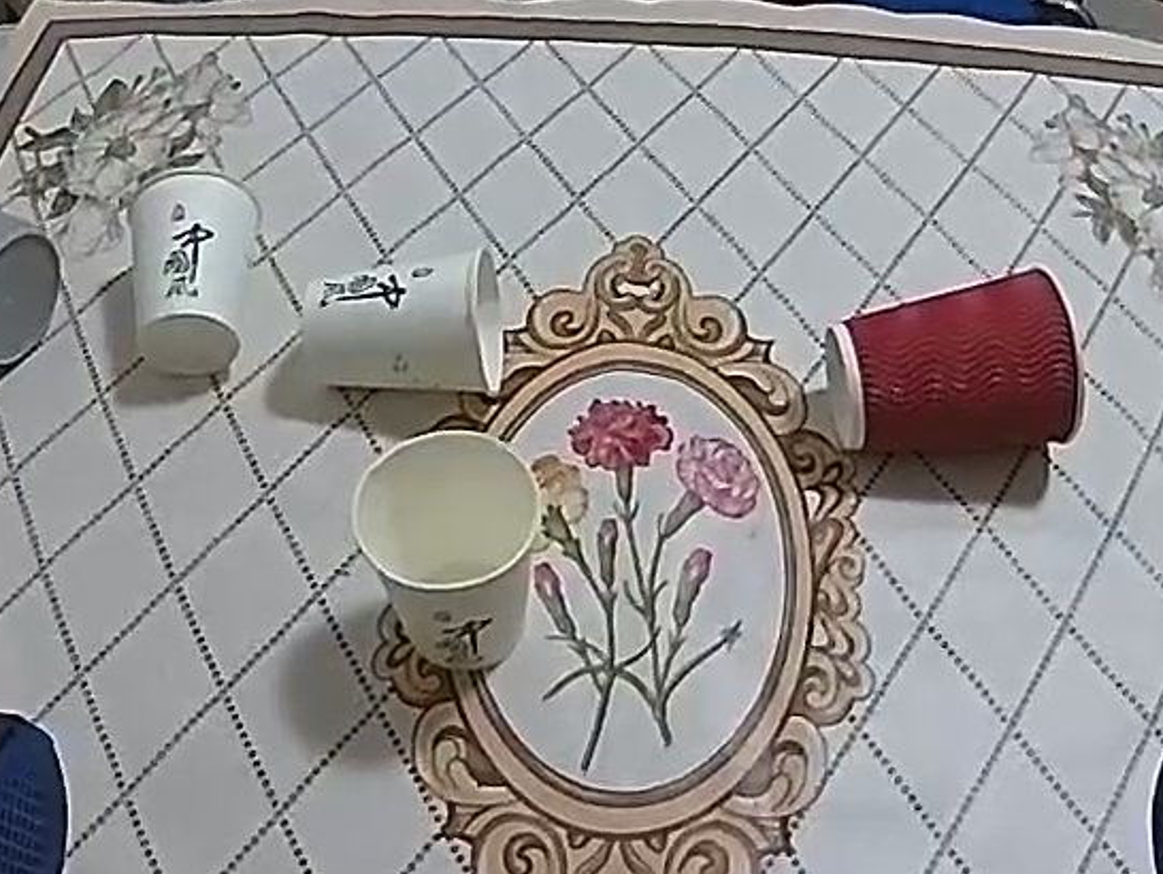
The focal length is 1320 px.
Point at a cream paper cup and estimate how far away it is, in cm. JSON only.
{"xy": [452, 540], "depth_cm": 52.7}
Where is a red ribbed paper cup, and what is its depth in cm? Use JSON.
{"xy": [953, 359], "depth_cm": 59.2}
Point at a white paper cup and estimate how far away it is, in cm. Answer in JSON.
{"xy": [405, 322], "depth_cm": 61.2}
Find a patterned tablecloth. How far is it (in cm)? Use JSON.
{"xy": [235, 781], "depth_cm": 51.5}
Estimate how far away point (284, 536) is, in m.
0.599
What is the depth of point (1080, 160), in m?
0.795
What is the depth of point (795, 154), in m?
0.785
